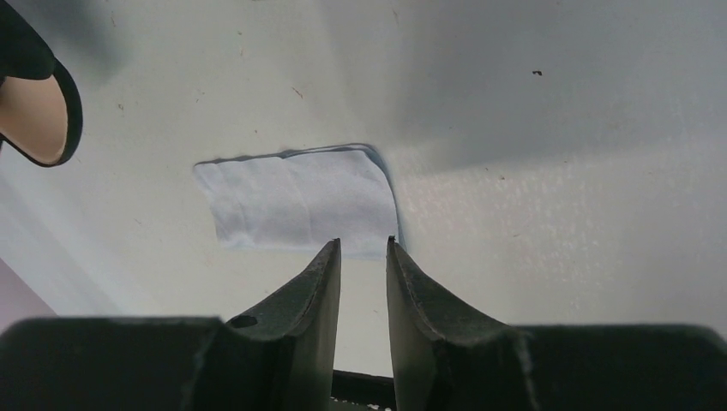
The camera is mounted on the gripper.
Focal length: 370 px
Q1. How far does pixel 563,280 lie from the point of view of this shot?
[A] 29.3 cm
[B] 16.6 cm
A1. B

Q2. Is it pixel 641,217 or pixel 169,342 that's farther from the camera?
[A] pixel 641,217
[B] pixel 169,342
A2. A

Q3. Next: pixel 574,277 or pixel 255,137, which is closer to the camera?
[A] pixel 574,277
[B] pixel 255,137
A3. A

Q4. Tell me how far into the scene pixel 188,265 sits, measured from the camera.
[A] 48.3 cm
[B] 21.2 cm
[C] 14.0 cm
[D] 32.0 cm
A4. D

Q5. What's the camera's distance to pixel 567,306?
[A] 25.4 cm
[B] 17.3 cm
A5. B

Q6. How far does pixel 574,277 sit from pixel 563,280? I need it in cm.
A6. 0.5 cm

